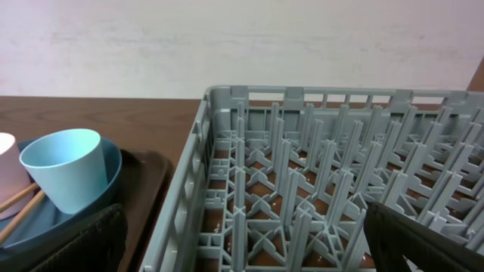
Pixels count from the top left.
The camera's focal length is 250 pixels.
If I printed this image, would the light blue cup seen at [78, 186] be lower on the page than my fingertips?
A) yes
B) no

B)

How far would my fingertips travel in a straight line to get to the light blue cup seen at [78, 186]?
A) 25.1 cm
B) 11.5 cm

A)

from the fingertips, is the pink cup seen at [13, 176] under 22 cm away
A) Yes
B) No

B)

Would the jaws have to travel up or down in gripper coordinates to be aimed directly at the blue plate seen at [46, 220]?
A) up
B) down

B)

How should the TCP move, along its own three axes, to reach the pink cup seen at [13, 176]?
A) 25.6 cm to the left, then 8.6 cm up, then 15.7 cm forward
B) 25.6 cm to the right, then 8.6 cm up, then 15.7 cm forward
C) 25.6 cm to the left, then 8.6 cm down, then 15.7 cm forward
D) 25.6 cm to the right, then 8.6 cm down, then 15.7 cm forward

C)

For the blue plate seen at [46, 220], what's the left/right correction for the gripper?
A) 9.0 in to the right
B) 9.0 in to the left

B)

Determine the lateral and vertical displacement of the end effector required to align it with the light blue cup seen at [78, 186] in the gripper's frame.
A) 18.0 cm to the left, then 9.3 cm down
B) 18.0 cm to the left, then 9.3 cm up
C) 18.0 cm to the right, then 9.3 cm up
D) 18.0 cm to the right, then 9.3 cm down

A)

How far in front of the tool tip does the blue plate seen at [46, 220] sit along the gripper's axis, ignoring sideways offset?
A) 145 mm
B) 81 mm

A)

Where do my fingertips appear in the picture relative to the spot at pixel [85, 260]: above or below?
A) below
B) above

B)

